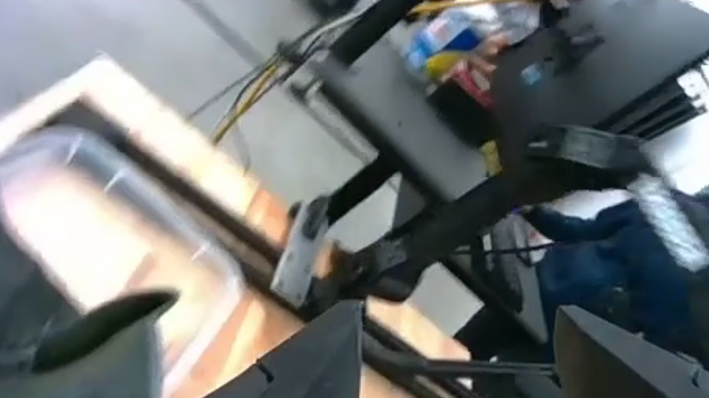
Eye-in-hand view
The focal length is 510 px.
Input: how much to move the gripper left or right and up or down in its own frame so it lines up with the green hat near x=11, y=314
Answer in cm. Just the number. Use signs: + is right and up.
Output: [-28.8, -10.9]
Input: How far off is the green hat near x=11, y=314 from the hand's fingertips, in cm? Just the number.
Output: 36.8
